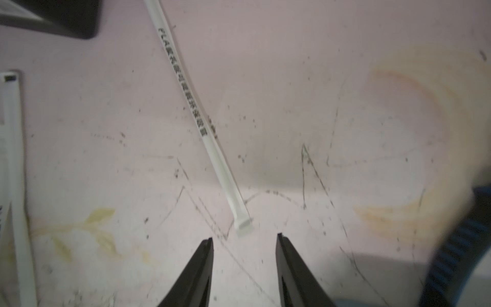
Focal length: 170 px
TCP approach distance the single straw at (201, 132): 8 cm
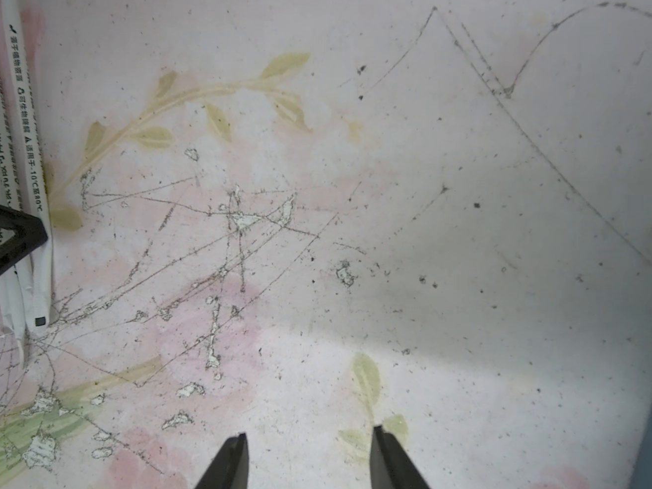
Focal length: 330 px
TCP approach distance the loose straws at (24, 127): 18 cm
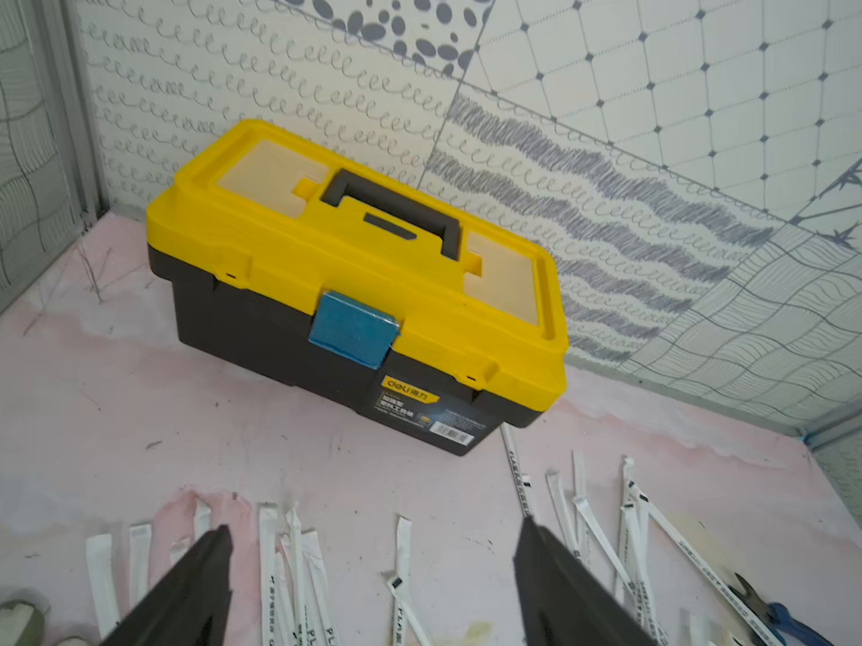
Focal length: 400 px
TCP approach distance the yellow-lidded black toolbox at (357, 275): 24 cm
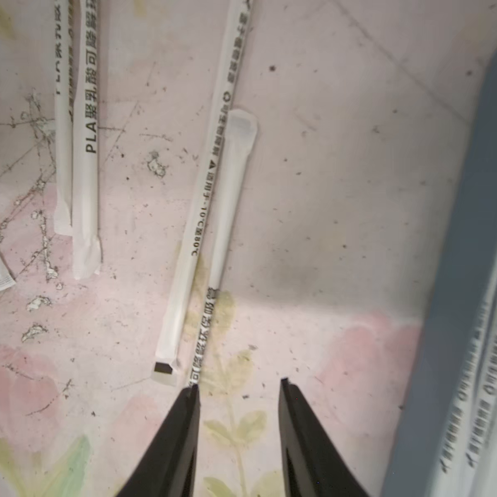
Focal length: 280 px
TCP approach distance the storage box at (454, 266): 5 cm
